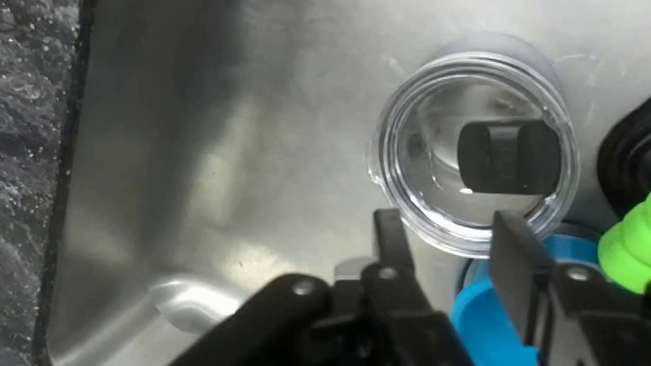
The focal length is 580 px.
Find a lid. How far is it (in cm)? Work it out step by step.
Location: (475, 155)
Endpoints: (421, 68), (542, 233)
Apparent size = sqrt((542 - 421)^2 + (233 - 68)^2) = 205 px
Physical size ≈ 8.9 cm
Depth = focal length * physical size / apparent size = 580 * 8.9 / 205 = 25.2 cm
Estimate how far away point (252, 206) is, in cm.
42.5
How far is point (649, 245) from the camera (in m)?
0.274
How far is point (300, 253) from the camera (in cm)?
43.0
